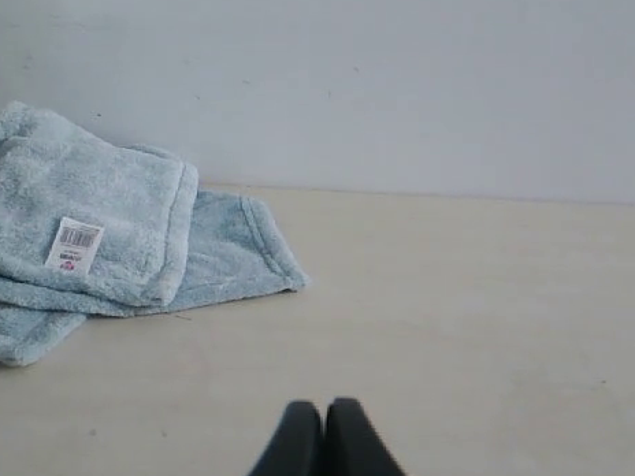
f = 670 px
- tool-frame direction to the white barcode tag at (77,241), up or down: down
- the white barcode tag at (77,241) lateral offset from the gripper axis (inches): left 6.8
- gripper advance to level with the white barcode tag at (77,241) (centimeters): 35.9
